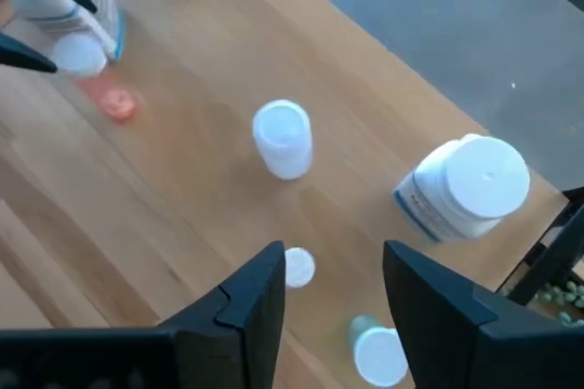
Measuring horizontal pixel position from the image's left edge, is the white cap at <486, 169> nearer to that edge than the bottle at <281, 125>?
no

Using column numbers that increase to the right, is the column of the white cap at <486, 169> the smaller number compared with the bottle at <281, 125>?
no

